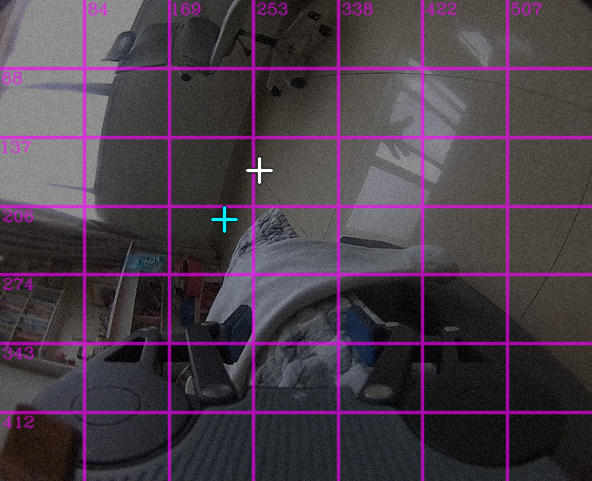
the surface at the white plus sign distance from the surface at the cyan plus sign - 70 centimetres.
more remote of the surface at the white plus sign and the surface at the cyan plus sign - The surface at the cyan plus sign.
